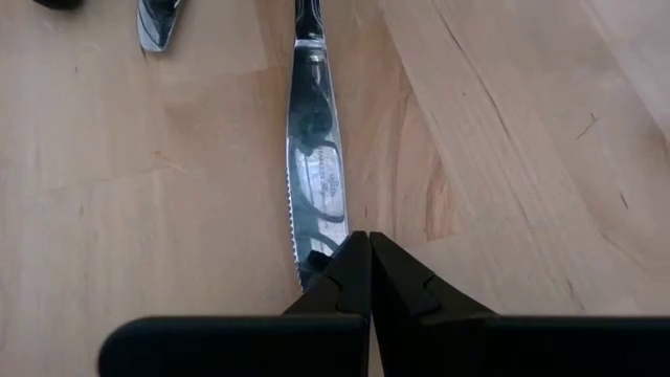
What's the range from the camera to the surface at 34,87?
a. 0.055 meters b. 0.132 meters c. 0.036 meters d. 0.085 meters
b.
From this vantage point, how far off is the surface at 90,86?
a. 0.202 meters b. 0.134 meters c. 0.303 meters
b.
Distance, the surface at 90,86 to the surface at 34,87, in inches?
0.8 inches
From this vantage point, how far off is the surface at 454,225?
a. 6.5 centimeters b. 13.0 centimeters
b.
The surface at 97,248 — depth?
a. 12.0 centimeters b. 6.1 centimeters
a.
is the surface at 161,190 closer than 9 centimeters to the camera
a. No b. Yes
a.
